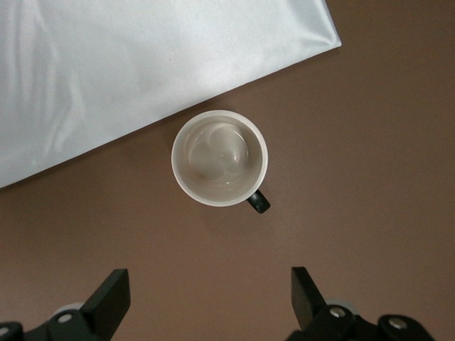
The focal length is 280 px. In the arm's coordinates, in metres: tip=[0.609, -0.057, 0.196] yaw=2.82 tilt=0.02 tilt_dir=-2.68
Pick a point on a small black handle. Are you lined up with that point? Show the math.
Small black handle: pixel (257, 200)
Spot straight below the gripper: (217, 201)
Offset right in the image ≈ 0.044 m
Offset up in the image ≈ 0.015 m
Image right, in the arm's axes = (cos(yaw), sin(yaw)) = (cos(2.82), sin(2.82)) = (-0.949, 0.316)
Image up, in the arm's axes = (-sin(yaw), cos(yaw)) = (-0.316, -0.949)
Move = offset right · image right + offset up · image up = 0.044 · (-0.949, 0.316) + 0.015 · (-0.316, -0.949) = (-0.046, 0.000) m
Target = tip + move = (0.609, -0.057) + (-0.046, 0.000) = (0.563, -0.057) m
Distance to move = √((-0.046)² + 0.000²) = 0.046 m
Lined up (within 0.02 m)? 0.046 ≥ 0.02, so no
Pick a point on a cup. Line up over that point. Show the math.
Cup: pixel (220, 156)
Spot straight below the gripper: (217, 201)
Offset right in the image ≈ 0.005 m
Offset up in the image ≈ 0.059 m
Image right, in the arm's axes = (cos(yaw), sin(yaw)) = (cos(2.82), sin(2.82)) = (-0.949, 0.316)
Image up, in the arm's axes = (-sin(yaw), cos(yaw)) = (-0.316, -0.949)
Move = offset right · image right + offset up · image up = 0.005 · (-0.949, 0.316) + 0.059 · (-0.316, -0.949) = (-0.023, -0.054) m
Target = tip + move = (0.609, -0.057) + (-0.023, -0.054) = (0.586, -0.111) m
Distance to move = √((-0.023)² + (-0.054)²) = 0.059 m
Lined up to begin with (within 0.02 m)? 0.059 ≥ 0.02, so no
